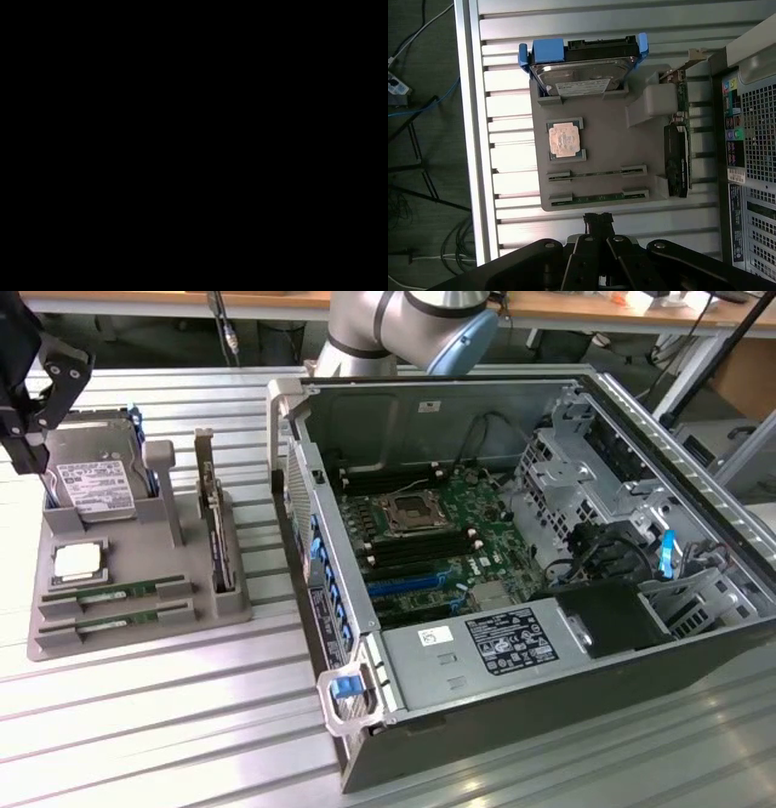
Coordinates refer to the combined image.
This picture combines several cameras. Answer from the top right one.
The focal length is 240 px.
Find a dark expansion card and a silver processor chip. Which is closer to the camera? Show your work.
Dark expansion card: pixel (678, 151), depth ≈ 29.4 cm
Silver processor chip: pixel (566, 139), depth ≈ 34.9 cm
Depths: 29.4 < 34.9
Closer to the camera: dark expansion card
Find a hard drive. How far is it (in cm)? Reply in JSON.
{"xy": [585, 70], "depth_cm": 23.0}
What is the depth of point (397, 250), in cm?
124.8
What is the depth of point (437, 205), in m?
1.230
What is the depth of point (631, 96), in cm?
36.1
